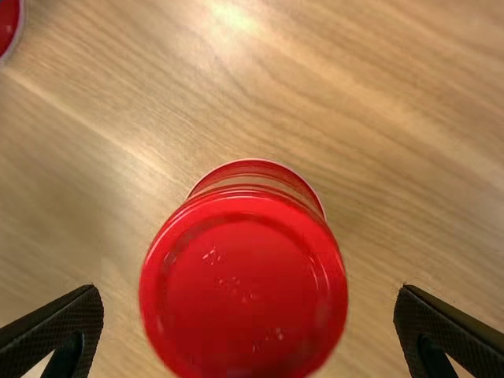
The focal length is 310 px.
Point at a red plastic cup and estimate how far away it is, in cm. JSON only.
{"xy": [244, 297], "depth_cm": 8.8}
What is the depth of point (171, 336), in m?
0.089
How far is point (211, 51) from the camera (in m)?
0.198
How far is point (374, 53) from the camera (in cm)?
19.4
